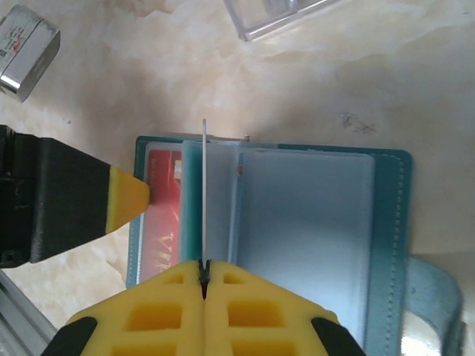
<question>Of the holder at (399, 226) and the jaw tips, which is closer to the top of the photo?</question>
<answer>The holder at (399, 226) is closer to the top edge than the jaw tips.</answer>
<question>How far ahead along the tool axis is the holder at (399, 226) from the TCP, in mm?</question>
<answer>Something like 38 millimetres.</answer>
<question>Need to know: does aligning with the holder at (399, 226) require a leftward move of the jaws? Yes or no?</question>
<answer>no</answer>
